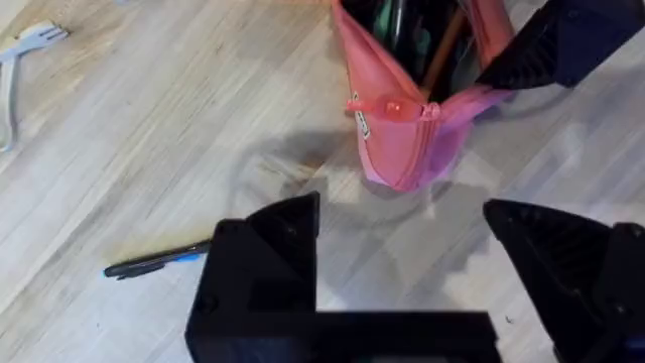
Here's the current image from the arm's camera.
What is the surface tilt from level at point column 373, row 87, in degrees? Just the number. 43
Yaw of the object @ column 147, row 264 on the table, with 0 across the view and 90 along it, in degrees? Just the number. 15
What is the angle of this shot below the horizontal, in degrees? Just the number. 87
